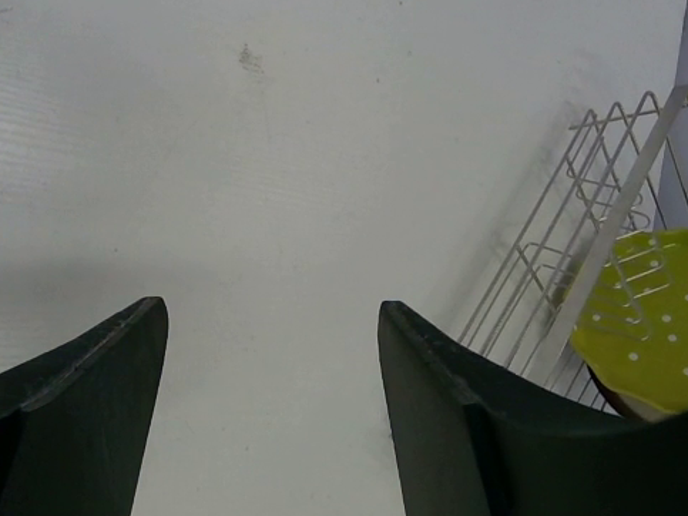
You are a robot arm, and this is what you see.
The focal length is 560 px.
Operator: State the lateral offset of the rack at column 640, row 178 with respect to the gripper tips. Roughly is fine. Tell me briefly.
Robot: 27 centimeters right, more or less.
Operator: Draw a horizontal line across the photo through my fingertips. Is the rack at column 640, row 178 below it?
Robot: No.
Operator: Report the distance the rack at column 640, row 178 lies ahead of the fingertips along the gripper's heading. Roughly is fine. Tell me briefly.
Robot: Roughly 23 centimeters.
